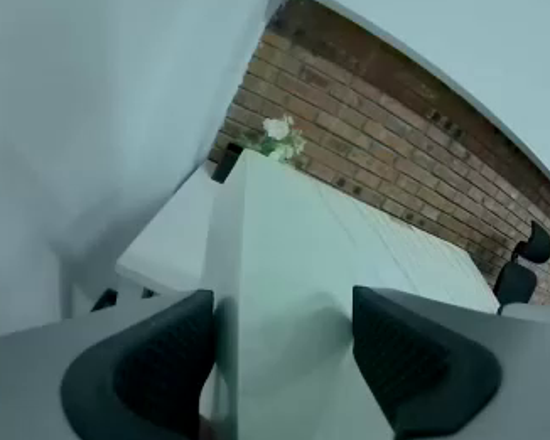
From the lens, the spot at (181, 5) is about 36.9 cm away.
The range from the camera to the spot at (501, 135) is 88.2 cm.
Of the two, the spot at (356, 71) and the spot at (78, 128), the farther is the spot at (356, 71).
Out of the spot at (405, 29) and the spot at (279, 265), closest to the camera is the spot at (279, 265).
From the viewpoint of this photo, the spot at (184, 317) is 7.6 cm away.
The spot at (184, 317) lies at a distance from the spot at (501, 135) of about 139.1 cm.
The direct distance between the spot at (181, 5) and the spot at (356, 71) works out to 64.6 cm.
